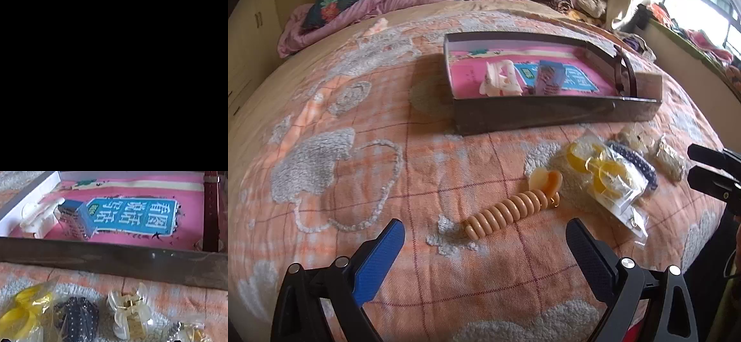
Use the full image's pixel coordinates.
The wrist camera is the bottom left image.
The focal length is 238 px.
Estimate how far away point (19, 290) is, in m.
0.241
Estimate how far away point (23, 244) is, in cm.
23.9
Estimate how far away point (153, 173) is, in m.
0.348
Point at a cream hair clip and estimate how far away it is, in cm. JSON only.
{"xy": [128, 314], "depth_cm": 18.1}
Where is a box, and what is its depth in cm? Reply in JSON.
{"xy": [116, 260], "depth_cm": 21.1}
